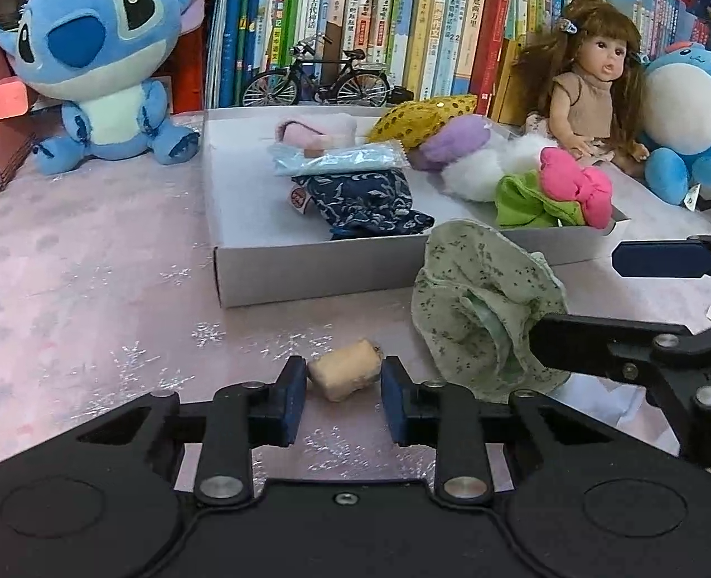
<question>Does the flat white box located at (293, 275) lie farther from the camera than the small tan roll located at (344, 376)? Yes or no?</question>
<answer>yes</answer>
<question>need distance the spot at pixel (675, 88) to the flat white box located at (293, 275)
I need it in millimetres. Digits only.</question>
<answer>548</answer>
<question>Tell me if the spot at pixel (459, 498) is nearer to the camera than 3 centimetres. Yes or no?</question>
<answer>no</answer>
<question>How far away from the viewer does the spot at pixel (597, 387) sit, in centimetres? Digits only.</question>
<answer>18.4</answer>
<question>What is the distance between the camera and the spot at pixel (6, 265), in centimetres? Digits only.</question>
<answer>19.0</answer>
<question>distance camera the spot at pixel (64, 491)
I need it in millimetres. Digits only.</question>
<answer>50</answer>
